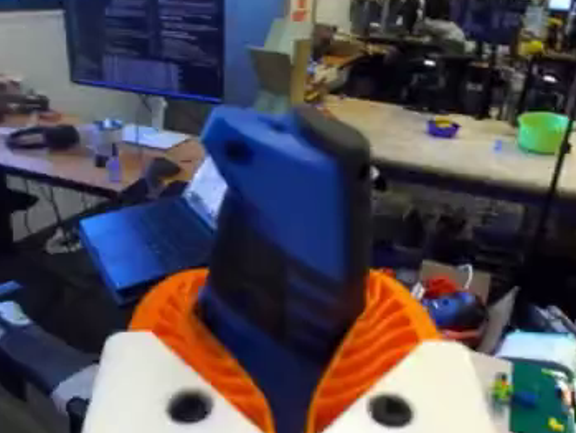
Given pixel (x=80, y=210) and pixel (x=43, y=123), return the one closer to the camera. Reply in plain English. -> From the camera's viewpoint, the closer of pixel (x=80, y=210) and pixel (x=43, y=123) is pixel (x=43, y=123).
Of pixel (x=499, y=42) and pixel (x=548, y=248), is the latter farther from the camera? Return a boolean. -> false
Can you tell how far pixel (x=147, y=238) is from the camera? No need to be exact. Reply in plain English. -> Along the camera's viewing axis, pixel (x=147, y=238) is 1.2 m out.
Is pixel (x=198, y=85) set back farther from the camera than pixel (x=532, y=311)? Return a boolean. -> true
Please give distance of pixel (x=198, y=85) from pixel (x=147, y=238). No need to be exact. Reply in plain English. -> The distance of pixel (x=198, y=85) from pixel (x=147, y=238) is about 0.9 m.
